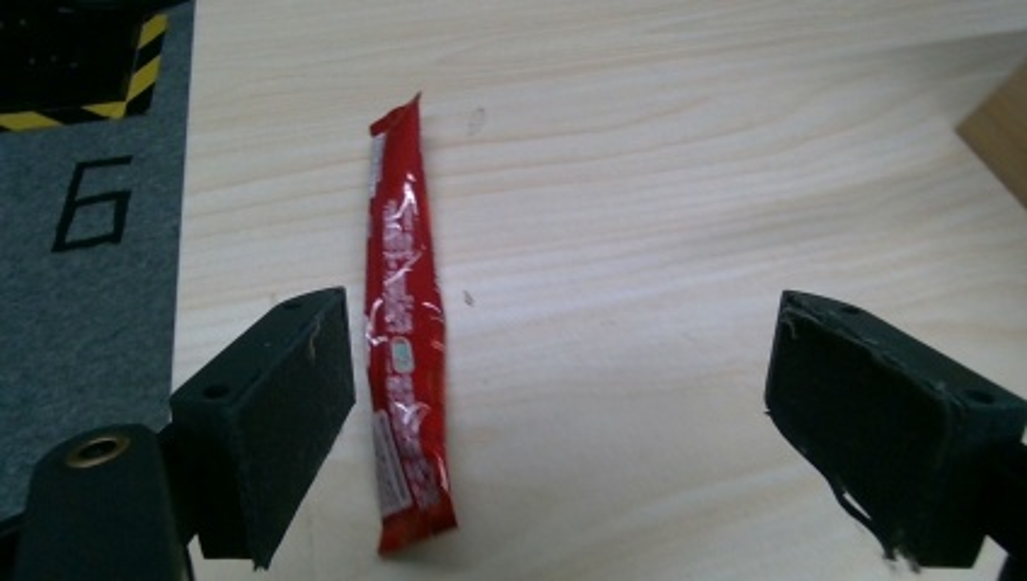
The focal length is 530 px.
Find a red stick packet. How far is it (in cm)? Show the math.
Position in the image: (405, 298)
Edge pixels: (366, 327), (443, 323)
Apparent size = √((443 − 366)² + (327 − 323)²) = 77 px
Physical size ≈ 2.3 cm
Depth = focal length × physical size ÷ apparent size = 530 × 2.3 ÷ 77 = 15.8 cm
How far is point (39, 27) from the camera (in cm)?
114.4
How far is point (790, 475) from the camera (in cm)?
14.7
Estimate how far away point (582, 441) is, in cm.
14.9
